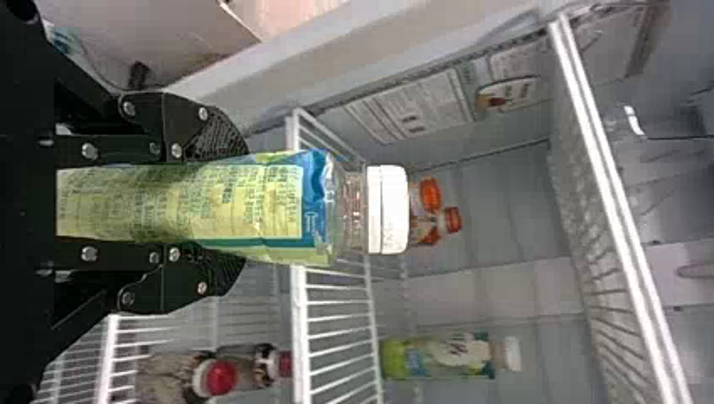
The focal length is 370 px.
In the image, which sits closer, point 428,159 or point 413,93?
point 413,93

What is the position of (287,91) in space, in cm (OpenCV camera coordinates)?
(-8.8, -12.6, 42.4)

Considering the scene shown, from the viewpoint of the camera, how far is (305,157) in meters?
0.151

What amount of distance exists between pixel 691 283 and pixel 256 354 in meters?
0.619

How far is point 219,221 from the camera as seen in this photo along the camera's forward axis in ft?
0.474

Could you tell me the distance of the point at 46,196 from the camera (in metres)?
0.086

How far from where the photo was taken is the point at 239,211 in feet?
0.470

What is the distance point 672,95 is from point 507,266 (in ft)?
1.088

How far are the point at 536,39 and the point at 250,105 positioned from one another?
327 millimetres

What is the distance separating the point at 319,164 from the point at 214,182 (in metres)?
0.043

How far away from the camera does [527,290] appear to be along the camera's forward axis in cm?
57.7

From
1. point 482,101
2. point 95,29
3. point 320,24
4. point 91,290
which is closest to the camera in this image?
point 91,290

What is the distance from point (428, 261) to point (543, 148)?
10.92 inches

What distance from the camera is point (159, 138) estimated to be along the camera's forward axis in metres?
0.131

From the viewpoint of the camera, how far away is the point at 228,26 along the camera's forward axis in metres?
1.270

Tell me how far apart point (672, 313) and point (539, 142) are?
1.011 feet

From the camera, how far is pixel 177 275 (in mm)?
138

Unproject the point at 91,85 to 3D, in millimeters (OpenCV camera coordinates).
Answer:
(-81, -35, 109)

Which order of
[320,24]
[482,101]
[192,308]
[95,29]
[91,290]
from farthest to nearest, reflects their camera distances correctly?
[95,29] > [192,308] > [482,101] > [320,24] > [91,290]

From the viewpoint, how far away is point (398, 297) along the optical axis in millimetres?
655

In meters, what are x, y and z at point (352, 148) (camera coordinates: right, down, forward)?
(-0.016, -0.080, 0.573)

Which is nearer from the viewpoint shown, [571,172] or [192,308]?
[571,172]

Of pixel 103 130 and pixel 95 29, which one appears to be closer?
pixel 103 130
